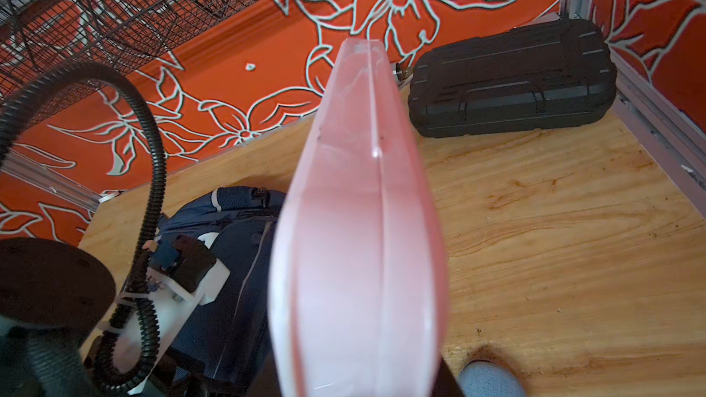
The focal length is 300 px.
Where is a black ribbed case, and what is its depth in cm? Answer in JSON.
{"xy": [511, 82], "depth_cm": 38.7}
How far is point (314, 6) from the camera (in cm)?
51.1
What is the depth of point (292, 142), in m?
0.623
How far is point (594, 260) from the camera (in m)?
0.310
